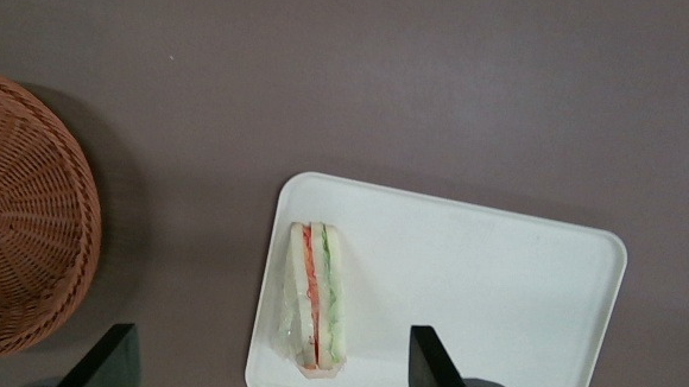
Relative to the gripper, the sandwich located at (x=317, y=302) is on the right.
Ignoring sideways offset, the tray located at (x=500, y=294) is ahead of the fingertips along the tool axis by 32 centimetres.
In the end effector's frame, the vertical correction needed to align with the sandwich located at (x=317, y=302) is 10 centimetres down.
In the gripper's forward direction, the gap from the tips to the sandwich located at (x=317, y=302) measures 26 centimetres.
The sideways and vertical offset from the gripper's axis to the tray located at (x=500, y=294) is 22 centimetres right and 13 centimetres down.
